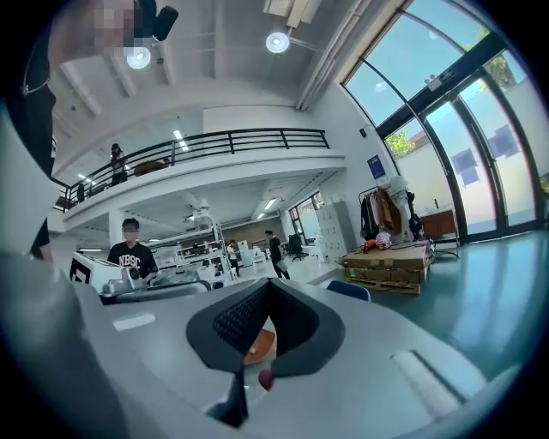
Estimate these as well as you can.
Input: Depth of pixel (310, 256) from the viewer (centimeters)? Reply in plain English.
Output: Pixel (310, 256) lies at roughly 529 centimeters from the camera.
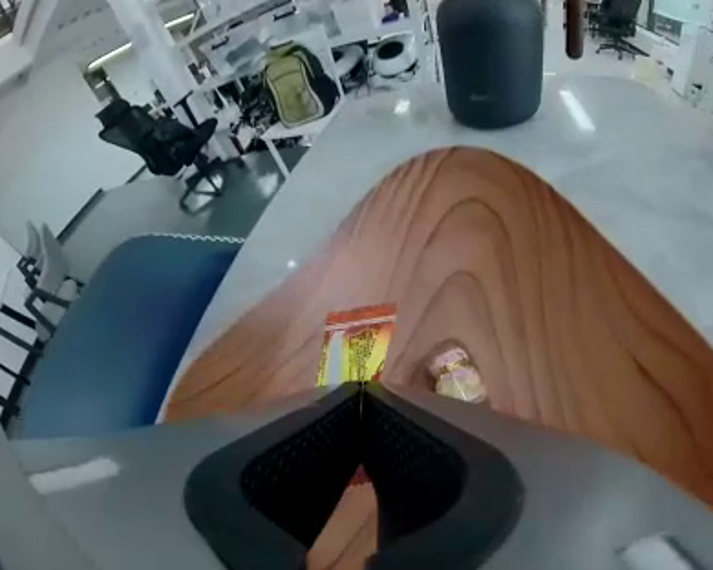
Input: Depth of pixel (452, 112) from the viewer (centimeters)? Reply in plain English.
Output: Pixel (452, 112) lies at roughly 34 centimeters from the camera.
